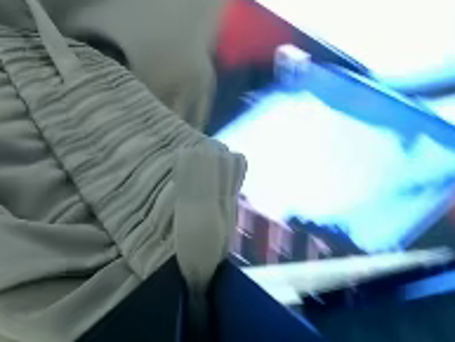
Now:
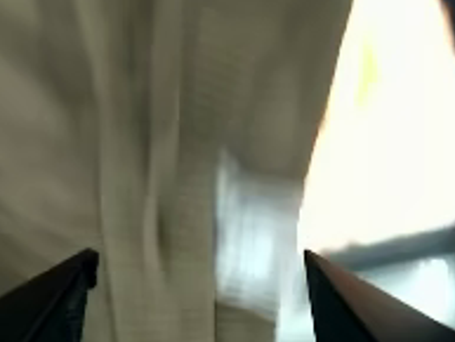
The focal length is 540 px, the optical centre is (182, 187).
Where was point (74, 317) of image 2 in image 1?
on the gripper
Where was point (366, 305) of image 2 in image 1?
on the gripper
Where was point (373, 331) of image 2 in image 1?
on the gripper
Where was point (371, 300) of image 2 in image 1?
on the gripper
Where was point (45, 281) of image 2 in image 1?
on the gripper
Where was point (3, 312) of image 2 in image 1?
on the gripper
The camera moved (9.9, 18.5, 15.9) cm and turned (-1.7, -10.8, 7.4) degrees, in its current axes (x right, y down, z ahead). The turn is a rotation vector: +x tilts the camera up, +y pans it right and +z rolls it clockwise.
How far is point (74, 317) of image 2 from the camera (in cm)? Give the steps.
In image 1: it moves with the camera, so can't triangulate
Depth by eye ~ 15.2 cm
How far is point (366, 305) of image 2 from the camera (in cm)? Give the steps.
In image 1: it moves with the camera, so can't triangulate
Depth by eye ~ 12.7 cm
